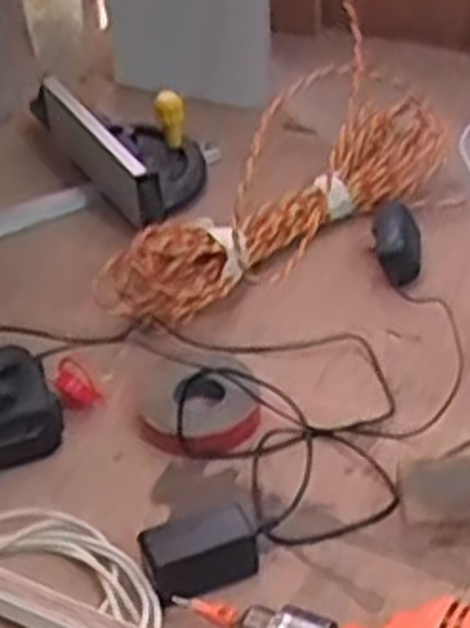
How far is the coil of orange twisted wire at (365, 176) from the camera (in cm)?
91.8
